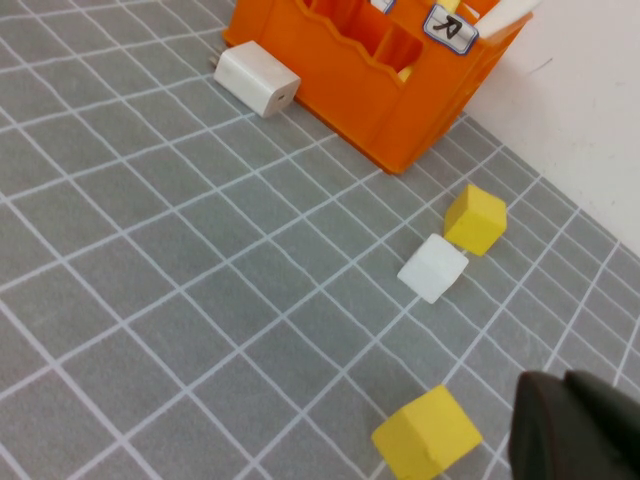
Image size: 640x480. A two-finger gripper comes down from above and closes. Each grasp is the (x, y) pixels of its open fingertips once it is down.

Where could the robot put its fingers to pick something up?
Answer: [[436, 211], [497, 243]]

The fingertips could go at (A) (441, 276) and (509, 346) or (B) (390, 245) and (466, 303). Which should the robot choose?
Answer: B

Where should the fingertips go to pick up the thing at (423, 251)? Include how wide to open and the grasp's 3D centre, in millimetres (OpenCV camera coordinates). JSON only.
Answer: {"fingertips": [[396, 250], [458, 299]], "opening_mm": 55, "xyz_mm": [77, 14, 426]}

